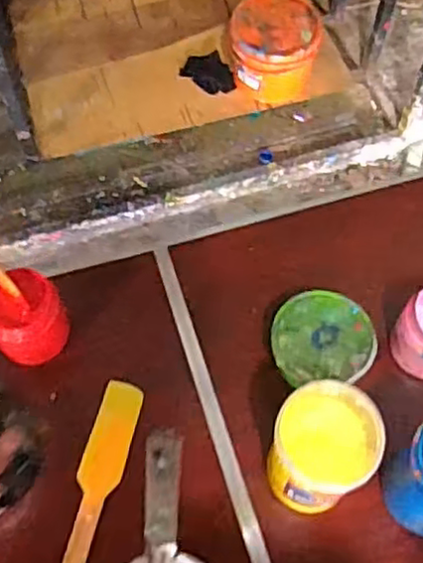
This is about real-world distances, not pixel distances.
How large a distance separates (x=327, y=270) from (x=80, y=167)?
0.926 meters

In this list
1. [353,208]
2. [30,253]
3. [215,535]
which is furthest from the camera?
[30,253]

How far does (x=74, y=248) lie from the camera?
1.609m

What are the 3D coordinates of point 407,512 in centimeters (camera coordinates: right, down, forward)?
(20.4, 24.0, 72.3)

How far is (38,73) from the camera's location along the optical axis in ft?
5.690

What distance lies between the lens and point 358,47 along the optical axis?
180.6cm

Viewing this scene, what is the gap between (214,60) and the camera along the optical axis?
1772 mm

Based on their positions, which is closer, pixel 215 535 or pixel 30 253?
pixel 215 535

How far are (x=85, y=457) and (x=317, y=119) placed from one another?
119.4 centimetres

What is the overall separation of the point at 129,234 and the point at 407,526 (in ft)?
3.523

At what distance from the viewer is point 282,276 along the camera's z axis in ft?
2.932

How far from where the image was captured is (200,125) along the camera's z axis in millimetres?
1704

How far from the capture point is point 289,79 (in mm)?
1618

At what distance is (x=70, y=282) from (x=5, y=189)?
838 millimetres

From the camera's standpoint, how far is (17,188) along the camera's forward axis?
5.283 feet

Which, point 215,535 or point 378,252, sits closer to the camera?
point 215,535

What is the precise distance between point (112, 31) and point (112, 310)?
3.901 feet

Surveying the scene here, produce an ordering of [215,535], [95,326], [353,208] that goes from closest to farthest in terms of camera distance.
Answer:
[215,535] < [95,326] < [353,208]

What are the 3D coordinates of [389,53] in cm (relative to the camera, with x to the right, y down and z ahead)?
(47.4, -60.7, 177.9)

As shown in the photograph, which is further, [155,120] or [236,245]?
[155,120]

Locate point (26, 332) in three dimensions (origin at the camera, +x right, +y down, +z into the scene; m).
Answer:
(-0.202, 0.055, 0.752)

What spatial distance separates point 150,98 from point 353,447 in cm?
125.0

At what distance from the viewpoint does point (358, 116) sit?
1.732 m
